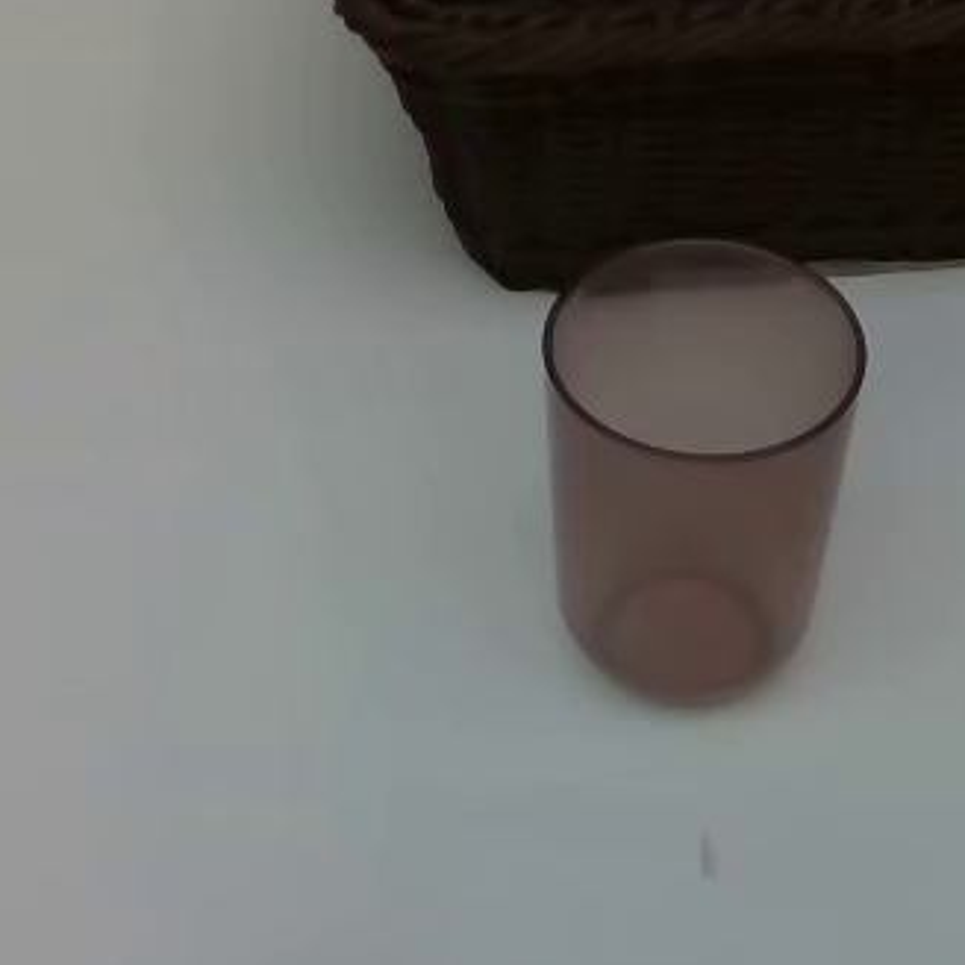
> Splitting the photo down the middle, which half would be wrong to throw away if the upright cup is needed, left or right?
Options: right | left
right
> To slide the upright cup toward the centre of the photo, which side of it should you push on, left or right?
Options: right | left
right
